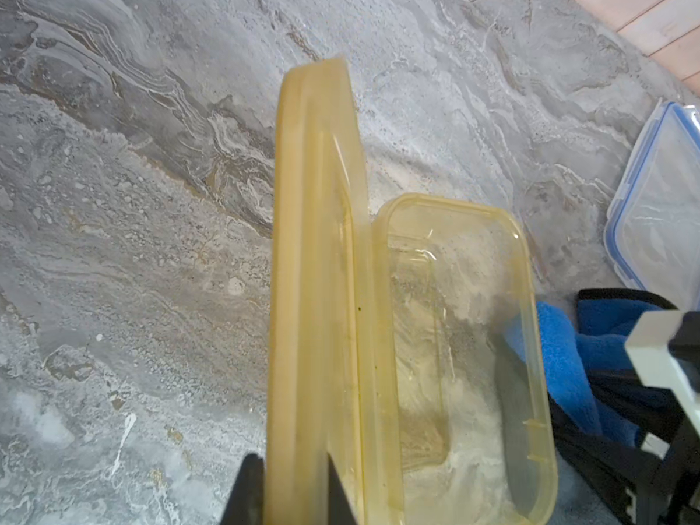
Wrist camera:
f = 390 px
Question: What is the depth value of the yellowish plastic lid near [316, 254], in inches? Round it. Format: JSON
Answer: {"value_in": 3}

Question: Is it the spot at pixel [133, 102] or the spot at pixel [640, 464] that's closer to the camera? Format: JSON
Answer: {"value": "spot at pixel [133, 102]"}

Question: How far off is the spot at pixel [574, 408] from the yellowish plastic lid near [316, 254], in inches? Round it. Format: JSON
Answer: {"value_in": 11}

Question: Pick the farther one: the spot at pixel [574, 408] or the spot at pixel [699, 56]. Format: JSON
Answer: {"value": "spot at pixel [699, 56]"}

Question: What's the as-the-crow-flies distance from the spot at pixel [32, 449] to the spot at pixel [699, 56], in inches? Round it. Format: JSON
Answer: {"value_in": 30}

